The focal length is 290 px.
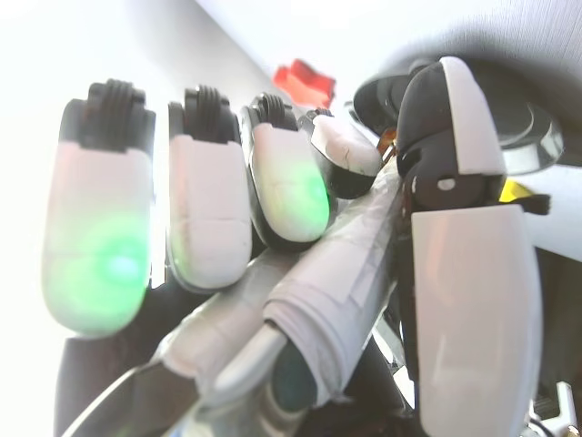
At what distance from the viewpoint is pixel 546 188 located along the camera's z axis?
0.27 m

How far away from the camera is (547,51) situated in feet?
0.43

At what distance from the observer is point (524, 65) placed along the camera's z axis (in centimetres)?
14.6

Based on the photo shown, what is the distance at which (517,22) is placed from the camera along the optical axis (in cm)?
12.5

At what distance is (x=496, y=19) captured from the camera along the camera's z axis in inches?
5.07

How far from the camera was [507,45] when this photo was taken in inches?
5.52

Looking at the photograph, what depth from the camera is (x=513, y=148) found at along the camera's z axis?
20.9 centimetres

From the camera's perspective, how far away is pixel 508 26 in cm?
13.0

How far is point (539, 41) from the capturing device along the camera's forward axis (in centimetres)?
12.9
